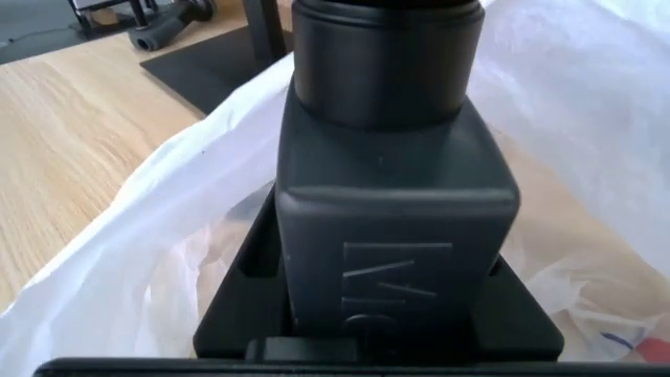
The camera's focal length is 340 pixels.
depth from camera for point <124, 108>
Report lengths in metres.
The depth is 0.352 meters.
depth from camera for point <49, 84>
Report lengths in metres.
The depth is 0.415 meters.
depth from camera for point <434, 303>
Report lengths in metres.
The depth is 0.067 meters.
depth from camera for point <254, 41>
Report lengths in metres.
The depth is 0.393 meters.
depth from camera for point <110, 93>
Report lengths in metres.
The depth is 0.378 meters.
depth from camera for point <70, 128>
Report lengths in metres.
The depth is 0.337 meters.
